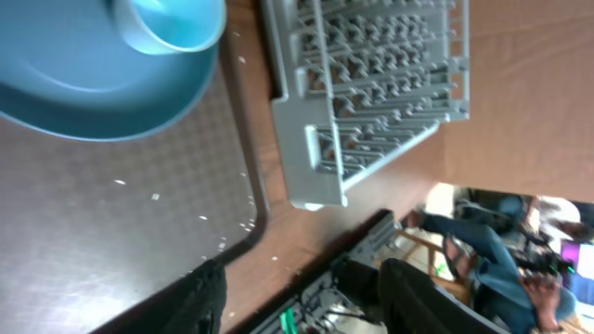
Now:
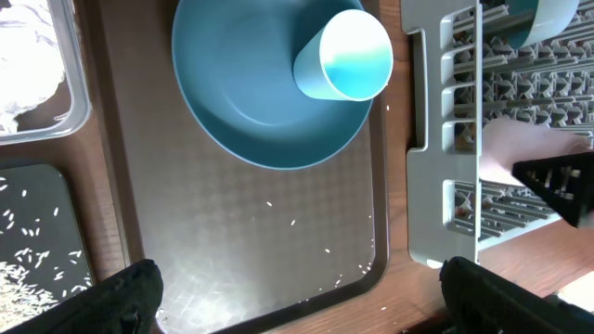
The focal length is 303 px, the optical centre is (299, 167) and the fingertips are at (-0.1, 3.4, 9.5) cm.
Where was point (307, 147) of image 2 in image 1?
[150, 110]
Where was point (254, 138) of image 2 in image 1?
[78, 109]
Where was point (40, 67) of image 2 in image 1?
out of view
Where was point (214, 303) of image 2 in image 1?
[74, 307]
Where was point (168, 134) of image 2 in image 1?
out of view
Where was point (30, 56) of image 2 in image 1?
out of view
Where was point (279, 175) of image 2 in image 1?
[125, 148]
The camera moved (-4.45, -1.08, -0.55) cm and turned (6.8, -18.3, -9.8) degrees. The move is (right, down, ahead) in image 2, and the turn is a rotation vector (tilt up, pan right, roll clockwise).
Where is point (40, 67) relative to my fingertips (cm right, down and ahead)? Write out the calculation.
In image 1: out of view, so can't triangulate
Estimated depth ≈ 22.2 cm
Right of the camera ≈ -19.3 cm
Down from the camera ≈ -7.5 cm
Offset = (right, down, depth) - fingertips = (-19.3, -7.5, 22.2) - (-0.1, 3.4, 9.5) = (-19.2, -10.9, 12.7) cm
Between the fingers? no
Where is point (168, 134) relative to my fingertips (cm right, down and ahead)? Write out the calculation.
In image 1: out of view, so can't triangulate
Estimated depth ≈ 28.6 cm
Right of the camera = (x - centre x) · depth / focal length = (168 - 299) · 28.6 / 303 = -12.4 cm
Down from the camera = (y - centre y) · depth / focal length = (134 - 167) · 28.6 / 303 = -3.1 cm
Offset = (right, down, depth) - fingertips = (-12.4, -3.1, 28.6) - (-0.1, 3.4, 9.5) = (-12.3, -6.5, 19.1) cm
Between the fingers? no
